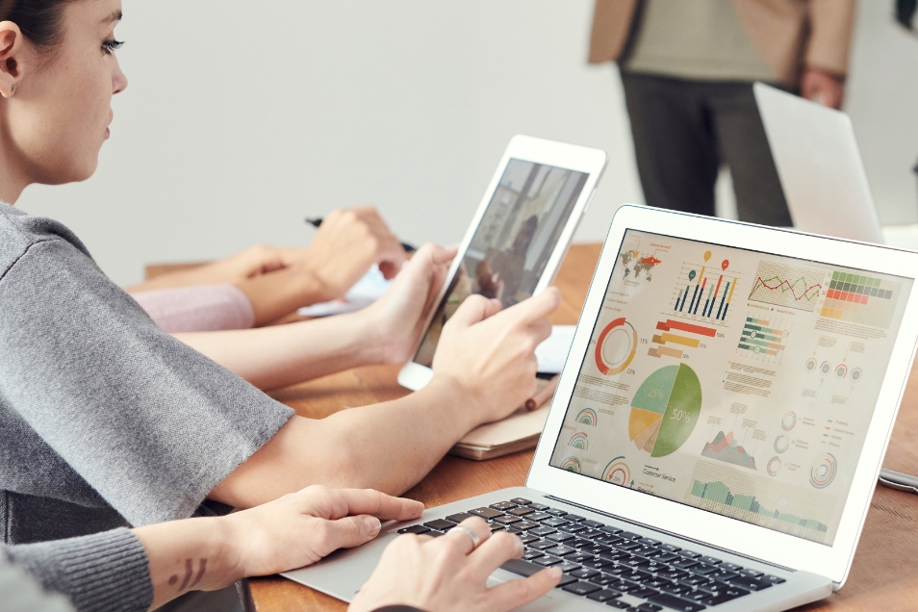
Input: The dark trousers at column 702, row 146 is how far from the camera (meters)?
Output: About 2.805 m.
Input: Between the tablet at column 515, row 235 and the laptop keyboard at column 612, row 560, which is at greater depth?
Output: The tablet.
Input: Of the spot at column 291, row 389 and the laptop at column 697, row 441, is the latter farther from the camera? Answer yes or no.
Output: No.
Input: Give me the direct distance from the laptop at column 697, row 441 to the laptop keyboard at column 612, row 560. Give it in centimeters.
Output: About 10.7 cm.
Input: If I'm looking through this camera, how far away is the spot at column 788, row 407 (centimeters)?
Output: About 101.9 cm.
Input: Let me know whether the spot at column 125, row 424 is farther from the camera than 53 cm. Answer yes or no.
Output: Yes.
